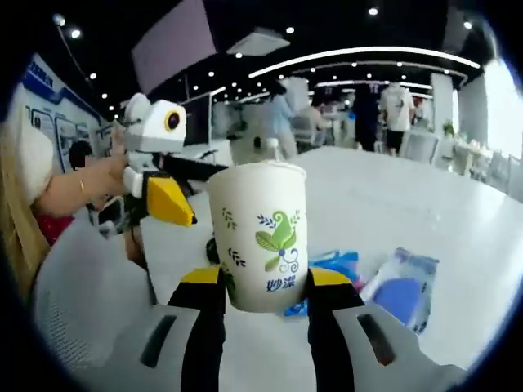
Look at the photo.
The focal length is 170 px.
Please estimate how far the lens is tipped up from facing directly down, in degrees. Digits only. 64
